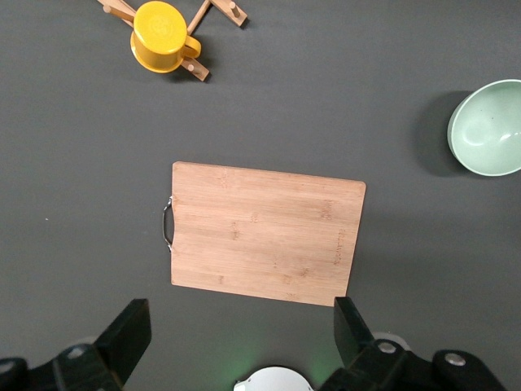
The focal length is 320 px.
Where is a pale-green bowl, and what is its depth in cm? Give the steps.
Location: (483, 134)
Opposite edges: (484, 86), (484, 174)
Span in the image = 174 - 86 = 88 px
Real span: about 12.7 cm
Depth = focal length * real span / span in the image = 320 * 12.7 / 88 = 46.2 cm
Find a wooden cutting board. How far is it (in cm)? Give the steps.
Location: (261, 234)
Opposite edges: (174, 223), (354, 244)
Span in the image = sqrt((354 - 174)^2 + (244 - 223)^2) = 181 px
Real span: about 32.3 cm
Depth = focal length * real span / span in the image = 320 * 32.3 / 181 = 57.1 cm
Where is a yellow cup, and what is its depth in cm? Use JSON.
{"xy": [161, 42], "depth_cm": 40.9}
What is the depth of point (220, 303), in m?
0.62
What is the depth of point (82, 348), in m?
0.11
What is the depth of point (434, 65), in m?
0.48
